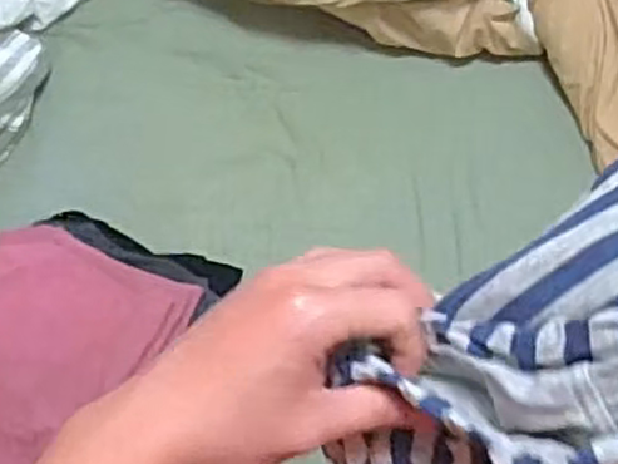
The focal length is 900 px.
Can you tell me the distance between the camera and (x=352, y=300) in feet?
1.32

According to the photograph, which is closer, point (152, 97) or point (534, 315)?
point (534, 315)

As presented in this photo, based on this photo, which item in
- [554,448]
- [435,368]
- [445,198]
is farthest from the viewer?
[445,198]

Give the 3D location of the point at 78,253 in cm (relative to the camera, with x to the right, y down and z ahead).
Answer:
(-26.6, 2.2, 110.3)

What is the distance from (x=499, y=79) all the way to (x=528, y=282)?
3.048ft

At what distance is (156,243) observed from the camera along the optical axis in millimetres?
1187

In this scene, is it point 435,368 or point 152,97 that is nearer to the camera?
point 435,368

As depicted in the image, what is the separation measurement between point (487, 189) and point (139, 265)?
451mm

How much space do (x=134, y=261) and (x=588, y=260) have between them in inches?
32.15

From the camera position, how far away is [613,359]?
34.6 centimetres

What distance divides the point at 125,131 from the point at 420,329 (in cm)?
92.0

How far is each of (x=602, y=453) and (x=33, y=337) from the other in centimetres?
86.4

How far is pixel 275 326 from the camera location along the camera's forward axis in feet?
1.29

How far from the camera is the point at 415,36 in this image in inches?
48.15

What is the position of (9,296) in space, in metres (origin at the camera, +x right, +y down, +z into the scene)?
(-0.342, 0.071, 1.106)

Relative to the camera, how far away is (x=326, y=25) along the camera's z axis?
4.332 ft

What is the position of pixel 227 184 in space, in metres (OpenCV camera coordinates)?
(-0.106, -0.064, 1.223)

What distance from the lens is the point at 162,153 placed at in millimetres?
1253

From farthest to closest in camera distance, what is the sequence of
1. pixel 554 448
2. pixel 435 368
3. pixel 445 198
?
1. pixel 445 198
2. pixel 435 368
3. pixel 554 448

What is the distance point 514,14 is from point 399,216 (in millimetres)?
320

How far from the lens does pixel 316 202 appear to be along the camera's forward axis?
3.924 feet

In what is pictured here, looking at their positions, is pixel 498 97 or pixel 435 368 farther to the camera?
pixel 498 97

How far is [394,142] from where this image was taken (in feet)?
4.07
